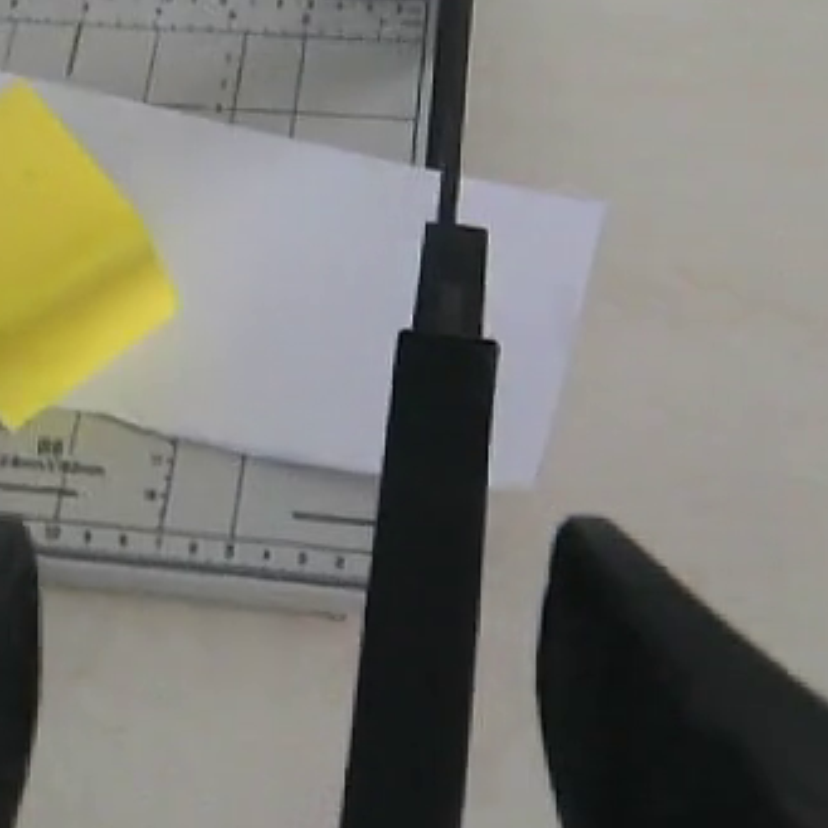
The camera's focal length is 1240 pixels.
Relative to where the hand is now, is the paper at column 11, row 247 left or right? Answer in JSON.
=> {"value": "left"}
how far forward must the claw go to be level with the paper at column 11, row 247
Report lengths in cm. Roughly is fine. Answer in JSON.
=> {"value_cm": 21}
